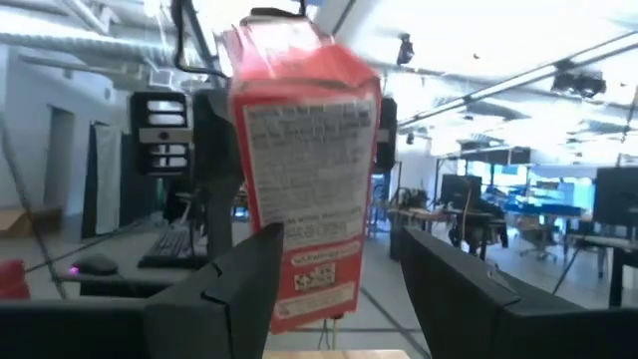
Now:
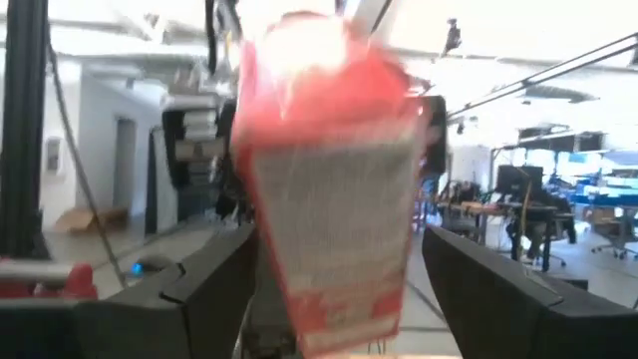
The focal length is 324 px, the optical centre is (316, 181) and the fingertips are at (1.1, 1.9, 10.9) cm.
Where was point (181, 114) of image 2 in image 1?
[146, 99]
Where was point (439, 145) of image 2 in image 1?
[389, 144]
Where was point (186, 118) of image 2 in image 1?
[150, 104]
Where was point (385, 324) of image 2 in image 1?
[344, 294]
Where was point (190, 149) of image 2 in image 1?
[155, 133]
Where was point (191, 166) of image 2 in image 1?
[154, 150]
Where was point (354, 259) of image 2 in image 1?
[320, 217]
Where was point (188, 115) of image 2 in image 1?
[152, 101]
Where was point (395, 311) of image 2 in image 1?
[353, 281]
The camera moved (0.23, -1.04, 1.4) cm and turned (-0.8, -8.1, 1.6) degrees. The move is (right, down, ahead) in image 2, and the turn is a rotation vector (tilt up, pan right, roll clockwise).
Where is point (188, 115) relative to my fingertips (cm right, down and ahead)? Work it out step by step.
Match in image 1: (152, 101)
Lens distortion: small, but the parallax is too slight for a reliable depth
Depth ≈ 20.7 cm
Right of the camera = (x - centre x) * depth / focal length = (188 - 316) * 20.7 / 324 = -8.2 cm
Down from the camera = (y - centre y) * depth / focal length = (115 - 181) * 20.7 / 324 = -4.2 cm
From the fingertips = (right, down, depth) - fingertips = (-8.2, -4.2, 20.7) - (1.1, 1.9, 10.9) = (-9.3, -6.1, 9.8) cm
Would the fingertips close on that exact spot? no
